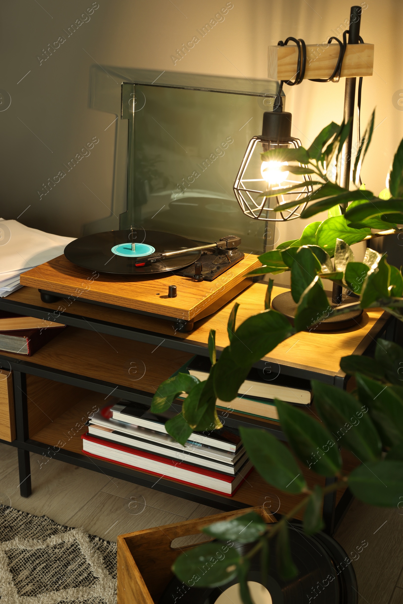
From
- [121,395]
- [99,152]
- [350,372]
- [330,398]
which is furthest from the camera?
[99,152]

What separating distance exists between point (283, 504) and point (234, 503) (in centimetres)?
11

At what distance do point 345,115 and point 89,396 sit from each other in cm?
104

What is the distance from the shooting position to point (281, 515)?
102 cm

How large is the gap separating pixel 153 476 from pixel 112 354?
0.32 m

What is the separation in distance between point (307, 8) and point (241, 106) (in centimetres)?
26

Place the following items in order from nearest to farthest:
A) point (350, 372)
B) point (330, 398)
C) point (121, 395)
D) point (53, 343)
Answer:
point (330, 398) → point (350, 372) → point (121, 395) → point (53, 343)

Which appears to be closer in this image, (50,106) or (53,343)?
(53,343)

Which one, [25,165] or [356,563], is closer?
[356,563]

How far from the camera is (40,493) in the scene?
54.4 inches

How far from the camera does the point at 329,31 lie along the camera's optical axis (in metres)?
1.24

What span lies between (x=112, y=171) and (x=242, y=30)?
56 cm

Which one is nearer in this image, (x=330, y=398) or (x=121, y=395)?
(x=330, y=398)

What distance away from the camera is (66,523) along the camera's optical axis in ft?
4.20

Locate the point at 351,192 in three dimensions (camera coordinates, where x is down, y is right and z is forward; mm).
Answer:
(-75, 103, 363)

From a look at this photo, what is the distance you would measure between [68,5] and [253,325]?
155cm

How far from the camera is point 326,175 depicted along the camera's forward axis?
458mm

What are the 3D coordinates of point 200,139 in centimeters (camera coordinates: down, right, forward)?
(-44, 0, 143)

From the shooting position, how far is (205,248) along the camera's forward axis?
1291mm

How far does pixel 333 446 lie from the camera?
0.26m

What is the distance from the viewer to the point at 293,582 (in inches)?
34.8

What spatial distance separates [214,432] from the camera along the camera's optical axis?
1.19 metres

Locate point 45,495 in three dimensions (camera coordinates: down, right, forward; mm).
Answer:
(502, -405, 1372)
